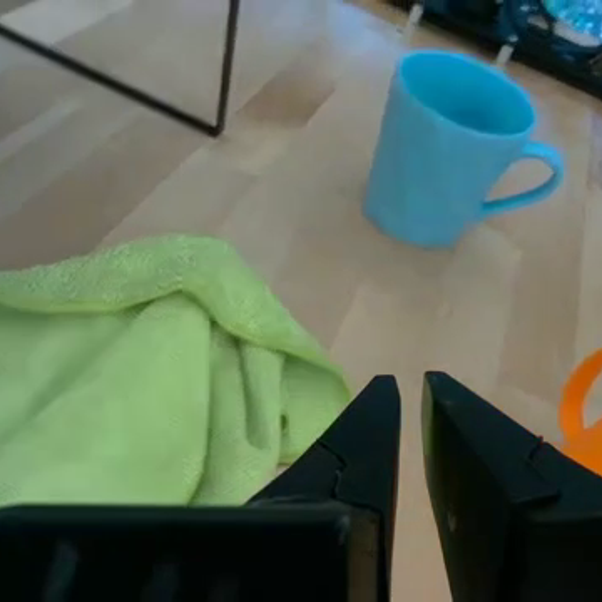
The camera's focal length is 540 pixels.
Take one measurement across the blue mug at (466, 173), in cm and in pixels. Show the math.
True size ≈ 11.5 cm
Endpoints: (450, 244), (491, 65)
Size in the image = sqrt((491 - 450)^2 + (244 - 65)^2) = 184 px
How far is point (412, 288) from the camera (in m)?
0.340
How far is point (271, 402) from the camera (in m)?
0.238
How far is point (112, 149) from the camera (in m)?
0.343
